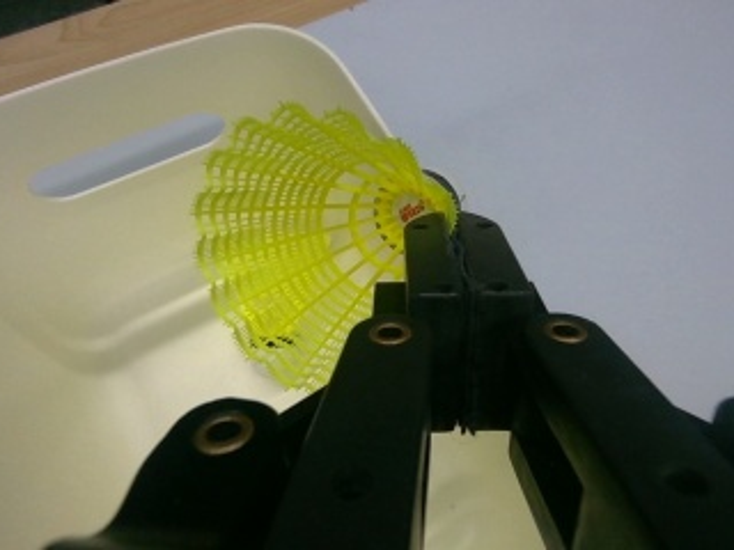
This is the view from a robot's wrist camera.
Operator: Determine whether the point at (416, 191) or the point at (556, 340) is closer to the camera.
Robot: point at (556, 340)
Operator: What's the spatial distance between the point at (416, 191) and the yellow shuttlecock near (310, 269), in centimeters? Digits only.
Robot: 4.2
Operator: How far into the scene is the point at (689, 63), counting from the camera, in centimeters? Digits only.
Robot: 39.3
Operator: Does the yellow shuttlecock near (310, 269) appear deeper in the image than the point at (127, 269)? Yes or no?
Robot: No
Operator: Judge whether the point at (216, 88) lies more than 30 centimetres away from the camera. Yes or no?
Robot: No
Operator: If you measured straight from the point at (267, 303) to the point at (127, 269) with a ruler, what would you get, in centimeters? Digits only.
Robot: 17.1
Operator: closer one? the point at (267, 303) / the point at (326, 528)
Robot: point at (326, 528)
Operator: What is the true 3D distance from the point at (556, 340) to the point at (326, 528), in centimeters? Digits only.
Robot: 4.4
